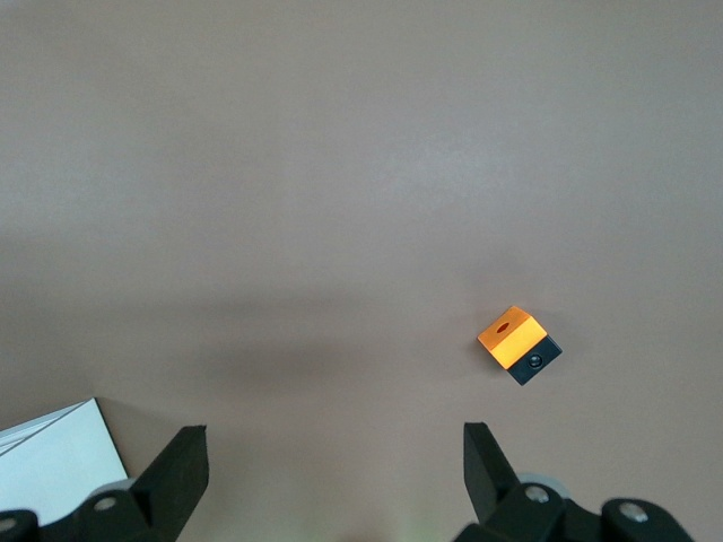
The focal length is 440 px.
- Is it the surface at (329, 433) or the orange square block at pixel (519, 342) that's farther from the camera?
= surface at (329, 433)
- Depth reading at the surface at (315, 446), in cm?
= 67.1
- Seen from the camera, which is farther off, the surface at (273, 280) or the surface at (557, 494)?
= surface at (273, 280)
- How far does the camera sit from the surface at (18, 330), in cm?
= 65.8
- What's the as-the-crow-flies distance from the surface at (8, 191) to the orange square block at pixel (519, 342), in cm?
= 75.4
